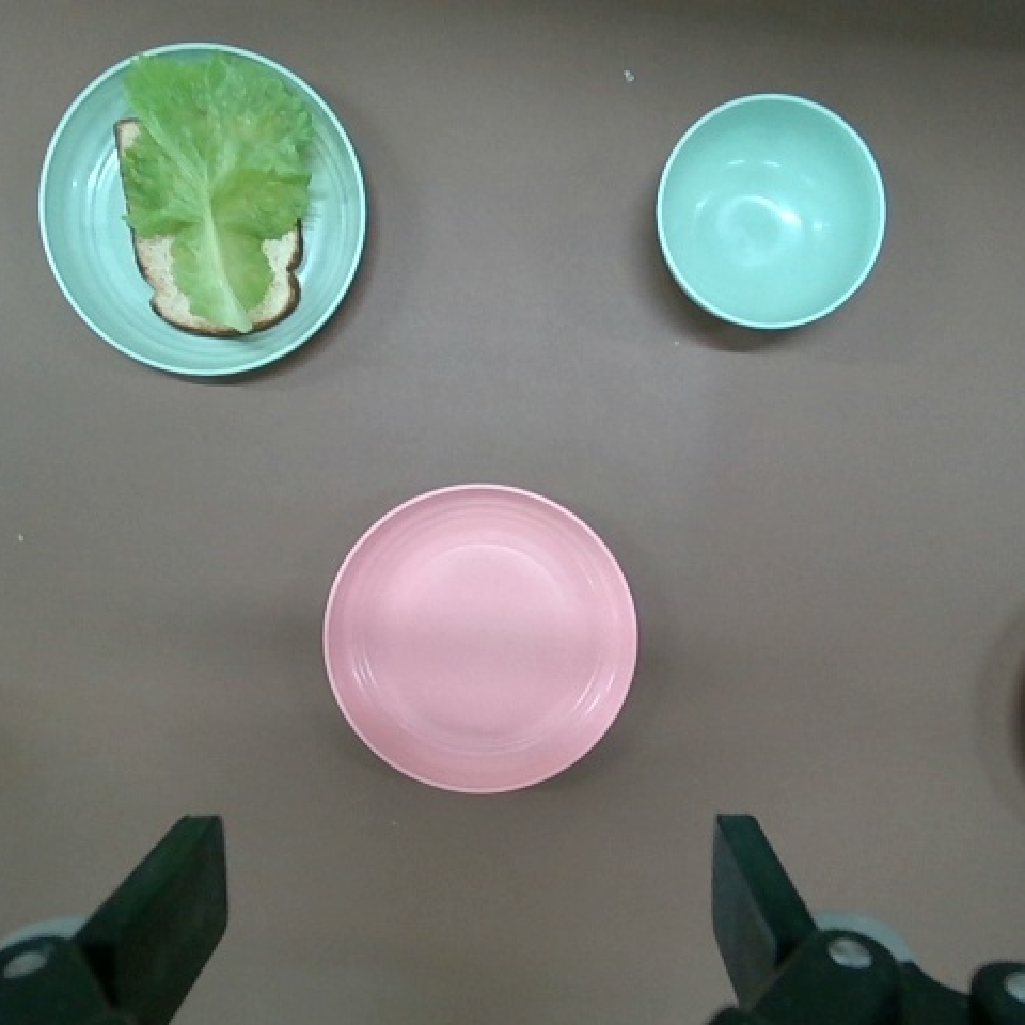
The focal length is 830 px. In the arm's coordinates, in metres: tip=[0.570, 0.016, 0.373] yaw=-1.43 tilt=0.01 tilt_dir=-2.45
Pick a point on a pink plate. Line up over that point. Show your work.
Pink plate: at (481, 613)
Where the gripper would land: (506, 561)
Error right in the image ~ -0.017 m
Error up in the image ~ -0.034 m
Image right, in the arm's axes = (cos(yaw), sin(yaw)) = (cos(-1.43), sin(-1.43)) = (0.140, -0.990)
Image up, in the arm's axes = (-sin(yaw), cos(yaw)) = (0.990, 0.140)
Move = error right * image right + error up * image up = -0.017 * (0.140, -0.990) + (-0.034) * (0.990, 0.140) = (-0.036, 0.012) m
New position = tip + move = (0.570, 0.016) + (-0.036, 0.012) = (0.534, 0.028) m
Distance to move = sqrt((-0.036)**2 + 0.012**2) = 0.038 m
Already lined up (within 0.02 m)? 0.038 >= 0.02, so no
